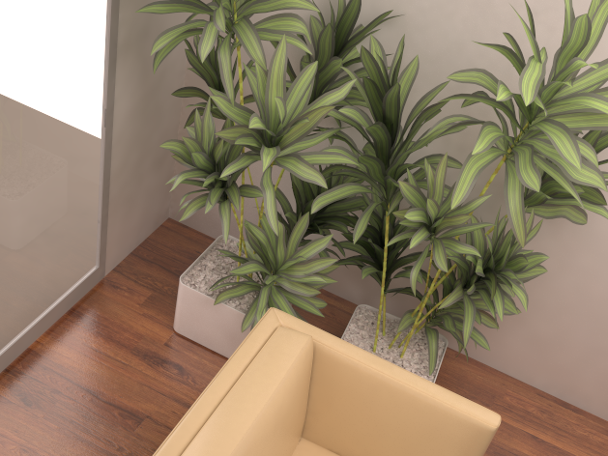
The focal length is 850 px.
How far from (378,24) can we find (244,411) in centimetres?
164

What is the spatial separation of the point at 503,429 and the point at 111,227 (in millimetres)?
1990

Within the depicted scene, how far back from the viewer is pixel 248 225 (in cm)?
324

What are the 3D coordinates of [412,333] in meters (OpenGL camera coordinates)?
(0.44, -0.44, -3.51)

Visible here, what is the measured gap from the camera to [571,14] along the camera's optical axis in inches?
98.2

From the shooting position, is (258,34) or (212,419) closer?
(212,419)

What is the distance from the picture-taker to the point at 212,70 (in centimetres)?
325

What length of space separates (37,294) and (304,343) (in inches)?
51.8

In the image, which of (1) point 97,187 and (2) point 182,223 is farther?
(2) point 182,223

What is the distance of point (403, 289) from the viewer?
3557 millimetres

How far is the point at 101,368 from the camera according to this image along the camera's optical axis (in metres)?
3.61

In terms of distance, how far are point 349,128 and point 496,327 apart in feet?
3.52

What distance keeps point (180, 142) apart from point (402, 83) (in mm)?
838

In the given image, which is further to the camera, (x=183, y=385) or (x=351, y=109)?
(x=183, y=385)

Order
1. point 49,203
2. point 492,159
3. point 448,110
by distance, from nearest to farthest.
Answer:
point 492,159, point 49,203, point 448,110

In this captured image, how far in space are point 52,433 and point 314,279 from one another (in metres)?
1.20

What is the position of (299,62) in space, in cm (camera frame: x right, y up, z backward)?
(-2, 71, -369)

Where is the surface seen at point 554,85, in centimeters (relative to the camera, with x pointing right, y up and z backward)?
(69, 39, -239)

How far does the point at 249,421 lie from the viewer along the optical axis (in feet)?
8.19

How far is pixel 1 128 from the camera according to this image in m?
2.82

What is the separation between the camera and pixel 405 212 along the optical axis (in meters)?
2.86

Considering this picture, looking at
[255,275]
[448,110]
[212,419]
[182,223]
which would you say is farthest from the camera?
[182,223]

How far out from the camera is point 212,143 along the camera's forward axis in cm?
321
